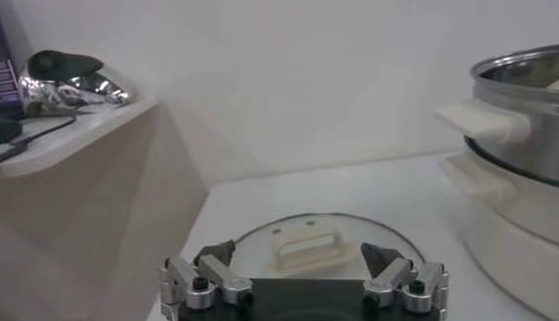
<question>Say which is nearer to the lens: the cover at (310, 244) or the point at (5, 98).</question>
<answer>The cover at (310, 244) is the nearer one.</answer>
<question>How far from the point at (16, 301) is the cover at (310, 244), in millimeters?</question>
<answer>approx 923 millimeters</answer>
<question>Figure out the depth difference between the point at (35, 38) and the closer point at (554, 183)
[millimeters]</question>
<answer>The point at (35, 38) sits 372 millimeters further back.</answer>
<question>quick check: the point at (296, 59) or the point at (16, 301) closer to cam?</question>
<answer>The point at (296, 59) is nearer the lens.</answer>
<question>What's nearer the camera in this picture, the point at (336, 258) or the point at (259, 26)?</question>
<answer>The point at (336, 258), it seems.</answer>
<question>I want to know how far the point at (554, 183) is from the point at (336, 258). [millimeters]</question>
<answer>Best guess: 225 millimeters.</answer>
